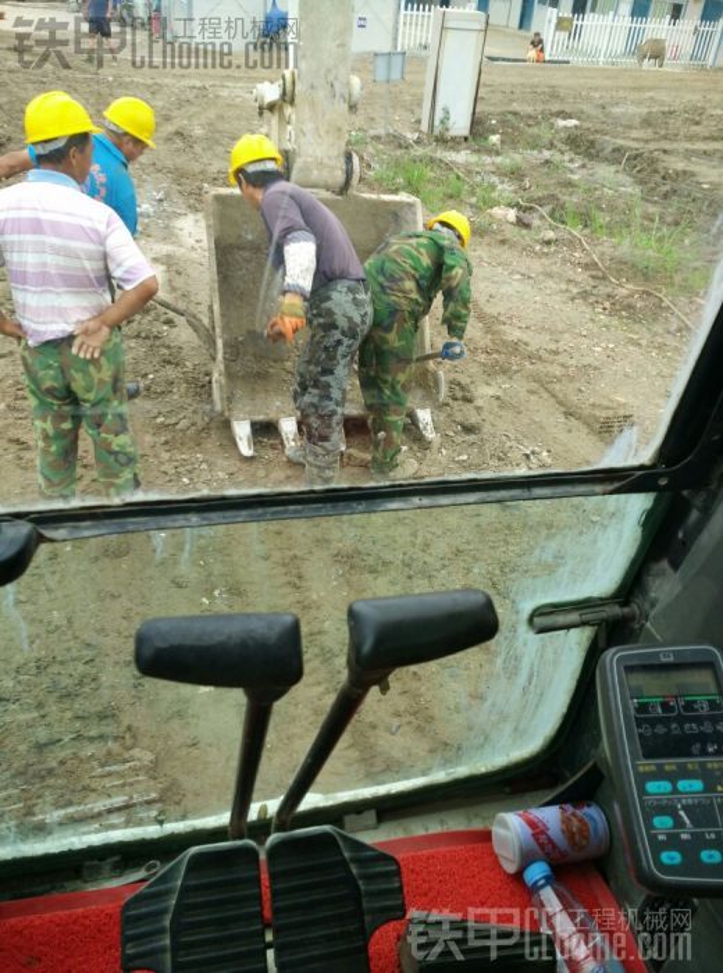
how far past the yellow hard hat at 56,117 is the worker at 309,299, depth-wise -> Approximately 0.94 meters
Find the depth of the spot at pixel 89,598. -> Approximately 2.78 meters
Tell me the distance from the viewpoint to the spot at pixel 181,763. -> Approximately 3.19 meters
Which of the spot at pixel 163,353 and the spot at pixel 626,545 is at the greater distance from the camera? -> The spot at pixel 163,353
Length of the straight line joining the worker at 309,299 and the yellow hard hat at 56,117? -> Approximately 1.38 meters
